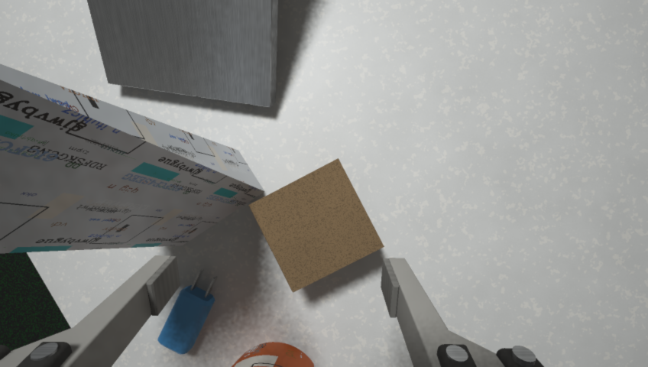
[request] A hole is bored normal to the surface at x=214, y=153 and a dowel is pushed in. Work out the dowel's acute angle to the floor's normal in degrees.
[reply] 90°
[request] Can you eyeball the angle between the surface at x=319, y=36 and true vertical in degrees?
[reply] 90°
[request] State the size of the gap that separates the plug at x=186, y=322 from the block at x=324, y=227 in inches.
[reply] 2.3 in
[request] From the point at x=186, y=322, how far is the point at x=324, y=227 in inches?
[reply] 5.3 in
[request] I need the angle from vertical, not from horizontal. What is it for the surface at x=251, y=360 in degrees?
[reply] 6°
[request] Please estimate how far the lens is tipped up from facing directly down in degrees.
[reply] 3°
